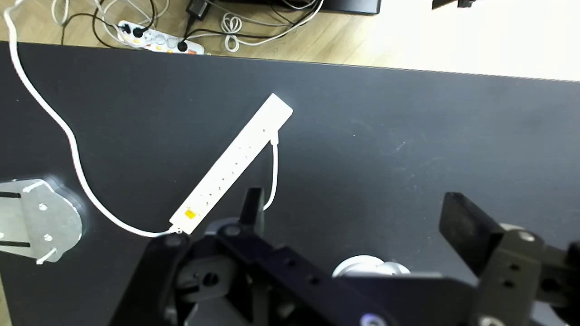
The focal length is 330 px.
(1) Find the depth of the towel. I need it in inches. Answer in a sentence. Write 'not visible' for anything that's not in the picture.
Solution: not visible
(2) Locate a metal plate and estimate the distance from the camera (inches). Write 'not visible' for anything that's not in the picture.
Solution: x=45, y=222, 26.8 in
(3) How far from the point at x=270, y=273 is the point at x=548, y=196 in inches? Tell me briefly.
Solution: ~31.2 in
